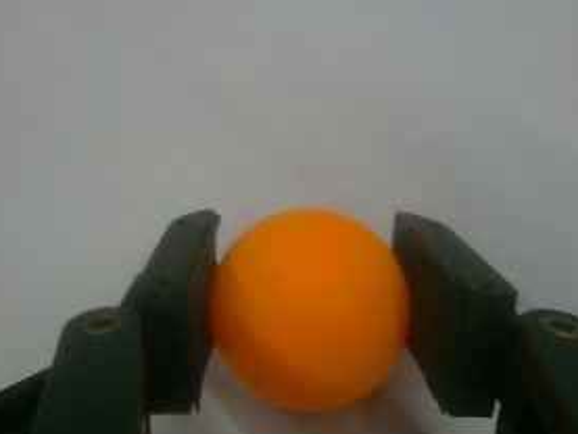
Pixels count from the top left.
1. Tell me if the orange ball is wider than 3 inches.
No
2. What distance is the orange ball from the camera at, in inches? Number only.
2.8
